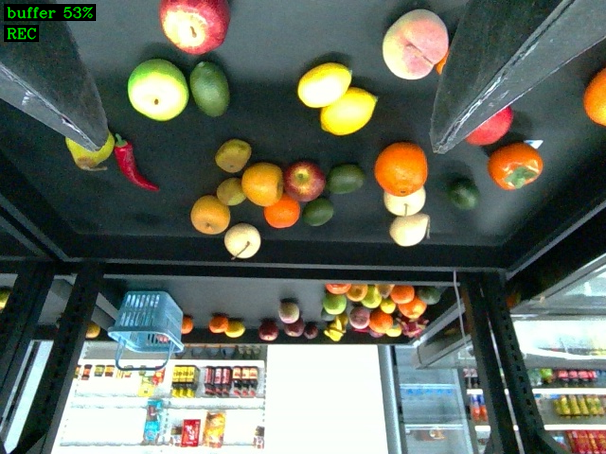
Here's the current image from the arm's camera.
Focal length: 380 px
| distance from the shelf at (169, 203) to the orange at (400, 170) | 0.526 metres |
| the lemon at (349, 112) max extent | 0.093 metres |
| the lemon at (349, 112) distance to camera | 0.591 metres |
